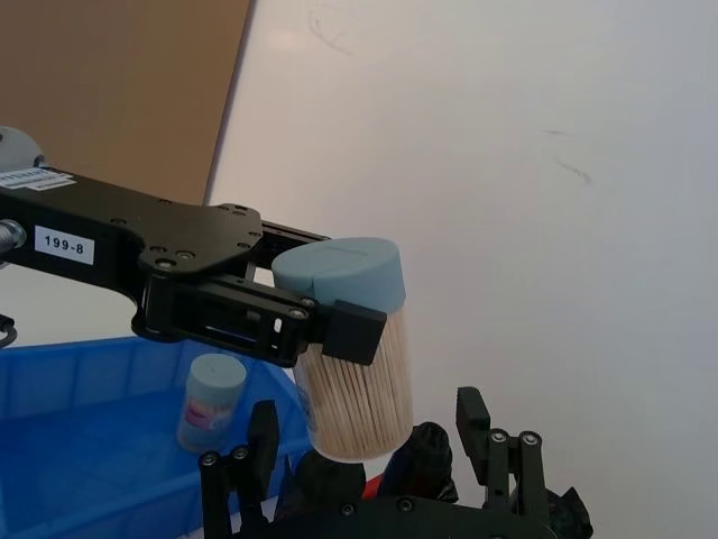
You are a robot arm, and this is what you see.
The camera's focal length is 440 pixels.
**Question:** Tell me the distance between the camera and the spot at (542, 343).
**Answer:** 37.9 centimetres

**Question:** Tell me the distance between the camera and the spot at (270, 80).
**Answer:** 66.2 centimetres

**Question:** Tell me the distance between the camera and the spot at (578, 400).
**Answer:** 35.8 centimetres

**Question:** Tell me the distance between the camera and the spot at (592, 318).
**Answer:** 35.0 centimetres

